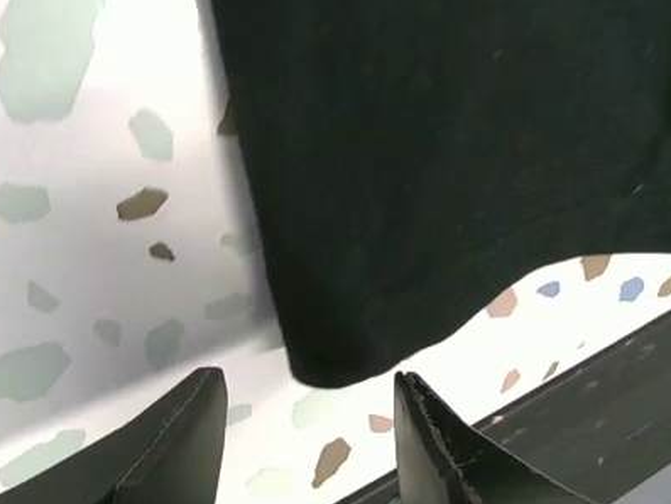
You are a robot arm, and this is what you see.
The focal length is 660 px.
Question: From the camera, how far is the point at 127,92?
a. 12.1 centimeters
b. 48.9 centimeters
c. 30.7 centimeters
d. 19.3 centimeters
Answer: a

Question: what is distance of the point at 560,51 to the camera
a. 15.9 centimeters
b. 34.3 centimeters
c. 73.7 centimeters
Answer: a

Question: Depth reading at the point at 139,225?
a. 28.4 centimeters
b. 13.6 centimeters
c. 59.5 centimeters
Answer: b

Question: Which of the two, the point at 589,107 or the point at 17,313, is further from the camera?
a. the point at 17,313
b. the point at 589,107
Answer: b

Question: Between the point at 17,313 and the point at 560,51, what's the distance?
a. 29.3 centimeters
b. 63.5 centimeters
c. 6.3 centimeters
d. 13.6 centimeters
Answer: d

